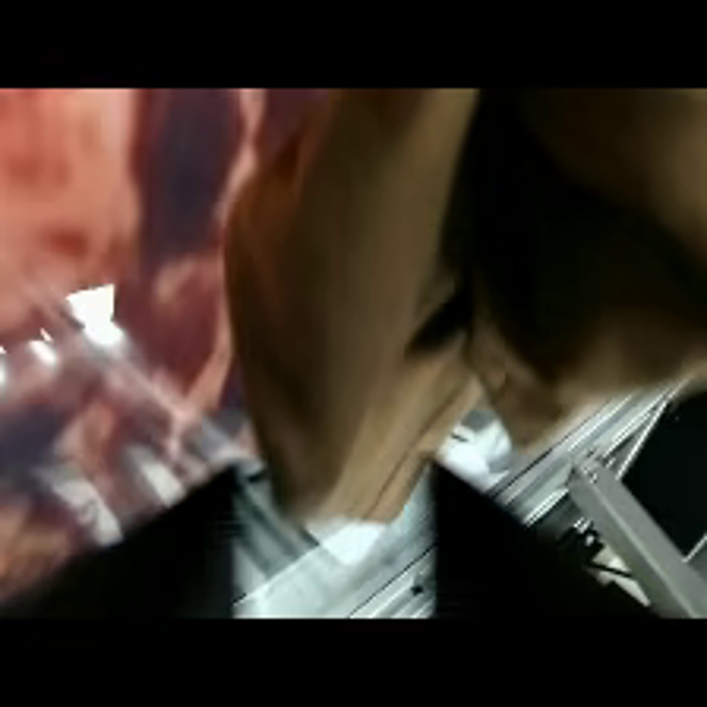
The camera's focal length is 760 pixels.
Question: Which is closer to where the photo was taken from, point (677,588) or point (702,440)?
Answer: point (677,588)

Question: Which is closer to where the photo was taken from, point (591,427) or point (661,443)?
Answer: point (591,427)

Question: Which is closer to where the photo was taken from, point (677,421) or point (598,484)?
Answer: point (598,484)

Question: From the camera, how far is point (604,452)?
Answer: 47.4 centimeters

